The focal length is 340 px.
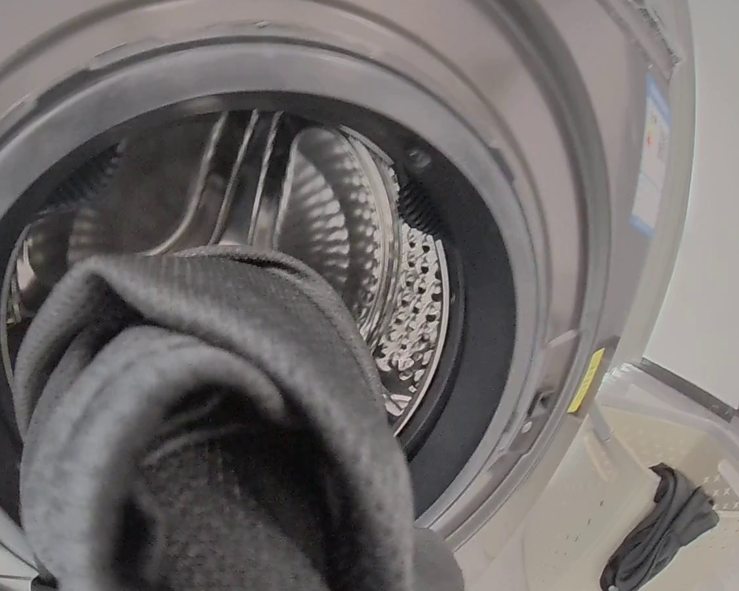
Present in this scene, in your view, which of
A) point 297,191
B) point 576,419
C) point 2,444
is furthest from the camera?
point 297,191

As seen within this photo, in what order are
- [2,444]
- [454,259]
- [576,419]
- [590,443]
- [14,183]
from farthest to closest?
[590,443] > [576,419] > [454,259] > [2,444] > [14,183]

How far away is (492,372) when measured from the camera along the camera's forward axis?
0.212m

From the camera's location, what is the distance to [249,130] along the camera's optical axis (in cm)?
35.1

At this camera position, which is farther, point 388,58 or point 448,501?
point 448,501

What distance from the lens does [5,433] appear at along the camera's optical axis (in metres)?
0.098

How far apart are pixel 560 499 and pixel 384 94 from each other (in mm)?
705

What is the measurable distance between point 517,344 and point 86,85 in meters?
0.224

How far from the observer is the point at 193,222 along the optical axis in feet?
1.104

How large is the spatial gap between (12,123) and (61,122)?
1.6 centimetres

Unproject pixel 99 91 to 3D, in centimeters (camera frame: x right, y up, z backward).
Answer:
(-7.1, 6.1, -6.9)

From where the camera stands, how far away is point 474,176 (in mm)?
139

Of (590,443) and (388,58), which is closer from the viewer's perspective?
(388,58)

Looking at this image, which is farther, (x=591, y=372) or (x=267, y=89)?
(x=591, y=372)

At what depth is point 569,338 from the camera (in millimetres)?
226

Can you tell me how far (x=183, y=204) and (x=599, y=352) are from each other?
42.0 cm

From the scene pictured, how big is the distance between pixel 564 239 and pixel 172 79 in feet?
0.664

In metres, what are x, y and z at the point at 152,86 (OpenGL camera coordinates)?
(-0.057, 0.062, -0.076)

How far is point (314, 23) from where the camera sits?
9.6 centimetres

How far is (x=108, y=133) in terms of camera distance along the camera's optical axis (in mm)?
74

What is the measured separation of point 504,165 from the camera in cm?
14.9

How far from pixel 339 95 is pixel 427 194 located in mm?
94

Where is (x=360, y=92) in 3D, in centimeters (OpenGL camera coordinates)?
(-0.1, 6.8, -10.6)
